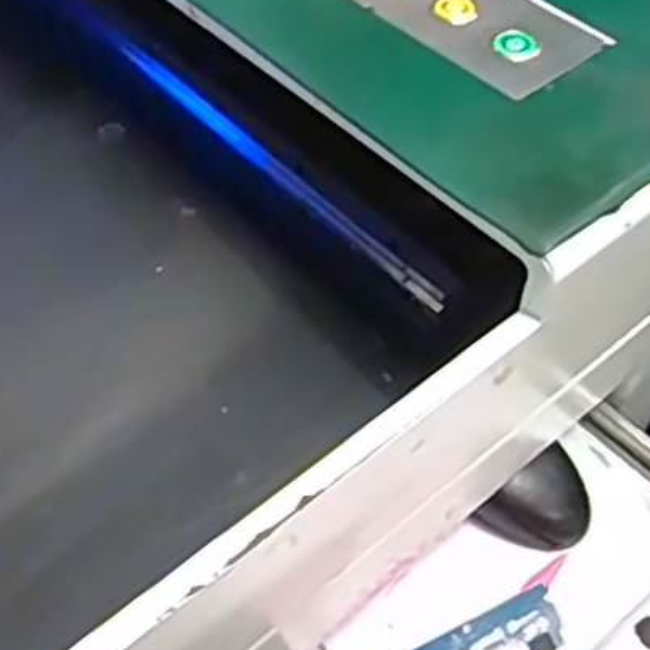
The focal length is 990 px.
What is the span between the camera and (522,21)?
423 mm

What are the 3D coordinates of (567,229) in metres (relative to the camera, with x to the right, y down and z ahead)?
(0.084, -0.035, 0.353)

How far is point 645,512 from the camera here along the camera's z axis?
0.523 m

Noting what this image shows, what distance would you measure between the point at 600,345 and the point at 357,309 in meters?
0.178

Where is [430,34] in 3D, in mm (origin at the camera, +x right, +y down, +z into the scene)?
(47, -130, 433)

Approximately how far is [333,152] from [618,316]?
0.205 metres

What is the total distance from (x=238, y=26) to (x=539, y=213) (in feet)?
0.534

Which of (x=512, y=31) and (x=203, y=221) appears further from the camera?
(x=203, y=221)

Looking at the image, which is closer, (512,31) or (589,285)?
(512,31)

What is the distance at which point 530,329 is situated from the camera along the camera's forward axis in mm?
363

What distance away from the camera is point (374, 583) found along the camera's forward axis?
1.417ft

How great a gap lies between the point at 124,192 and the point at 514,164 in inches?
8.43

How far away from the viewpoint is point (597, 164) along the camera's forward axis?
1.201 ft

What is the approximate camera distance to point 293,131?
0.450 m

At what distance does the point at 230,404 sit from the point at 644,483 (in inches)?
9.03

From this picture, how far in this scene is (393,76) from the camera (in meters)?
0.394

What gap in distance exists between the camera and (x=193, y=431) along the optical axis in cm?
41.2

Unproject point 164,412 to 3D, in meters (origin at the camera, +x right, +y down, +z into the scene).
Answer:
(-0.068, 0.036, 0.419)

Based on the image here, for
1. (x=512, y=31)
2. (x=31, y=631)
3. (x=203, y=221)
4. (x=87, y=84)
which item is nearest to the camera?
(x=31, y=631)

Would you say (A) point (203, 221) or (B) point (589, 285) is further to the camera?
(B) point (589, 285)

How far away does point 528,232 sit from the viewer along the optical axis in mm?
349

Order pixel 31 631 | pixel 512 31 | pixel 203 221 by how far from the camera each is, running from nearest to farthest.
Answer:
pixel 31 631, pixel 512 31, pixel 203 221

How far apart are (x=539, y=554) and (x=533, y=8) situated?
0.258 meters
